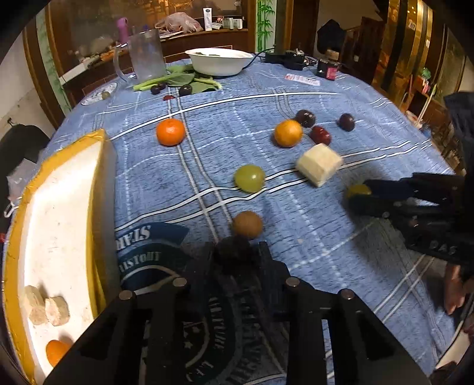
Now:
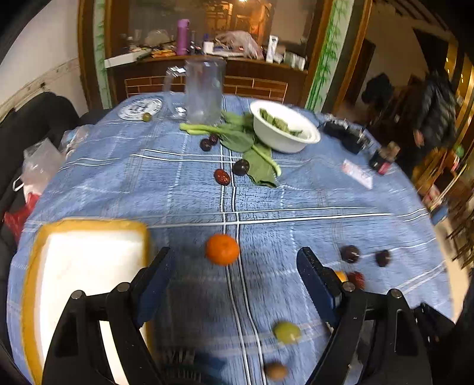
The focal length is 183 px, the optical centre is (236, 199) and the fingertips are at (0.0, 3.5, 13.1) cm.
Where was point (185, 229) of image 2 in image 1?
[139, 130]
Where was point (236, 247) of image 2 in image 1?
[183, 129]
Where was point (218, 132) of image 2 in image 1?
[164, 79]
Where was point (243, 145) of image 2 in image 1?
[186, 80]
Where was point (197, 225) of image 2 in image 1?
[148, 124]
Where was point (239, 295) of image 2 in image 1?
[191, 161]
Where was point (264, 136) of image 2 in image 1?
[202, 67]
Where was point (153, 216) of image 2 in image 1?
[113, 133]
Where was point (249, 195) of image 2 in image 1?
[192, 100]
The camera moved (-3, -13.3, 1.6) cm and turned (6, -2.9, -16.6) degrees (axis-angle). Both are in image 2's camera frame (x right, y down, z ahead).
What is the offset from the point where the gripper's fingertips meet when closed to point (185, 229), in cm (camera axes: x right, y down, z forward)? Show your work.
In image 1: (139, 130)
Lens distortion: too large to triangulate
Depth ≈ 20.8 cm
Right of the camera ≈ -6.0 cm
Down from the camera ≈ 3.5 cm
Offset = (right, down, depth) − fingertips = (-6.0, 3.5, 20.8) − (0.0, 3.5, 13.1) = (-6.0, 0.0, 7.7) cm
Is that point where the fingertips would close? no
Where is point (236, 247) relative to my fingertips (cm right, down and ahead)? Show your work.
In image 1: (183, 129)
Lens distortion: too large to triangulate
Depth ≈ 19.0 cm
Right of the camera = (x − centre x) × depth / focal length = (236 − 236) × 19.0 / 183 = 0.0 cm
Down from the camera = (y − centre y) × depth / focal length = (247 − 199) × 19.0 / 183 = 5.0 cm
Offset = (right, down, depth) − fingertips = (0.0, 5.0, 19.0) − (0.0, 3.5, 13.1) = (0.0, 1.5, 5.9) cm
Is that point where the fingertips would close? no
